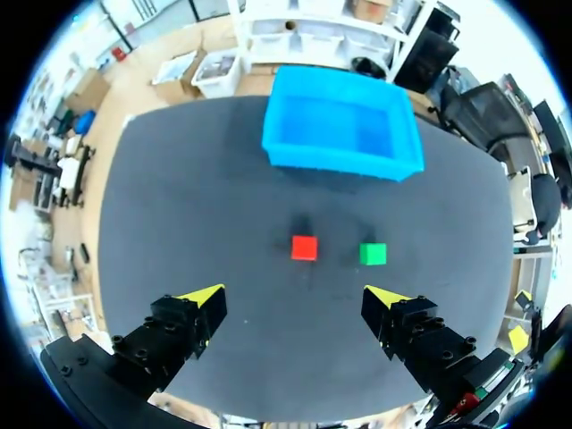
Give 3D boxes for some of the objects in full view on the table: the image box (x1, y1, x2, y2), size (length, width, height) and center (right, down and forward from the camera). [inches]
1. green cube: [360, 243, 387, 265]; [1.3, 1.1, 1.1]; [4.9, 2.3, 9.9] in
2. blue plastic bin: [263, 66, 425, 181]; [9.0, 7.0, 2.7]; [3.6, -6.0, 10.2] in

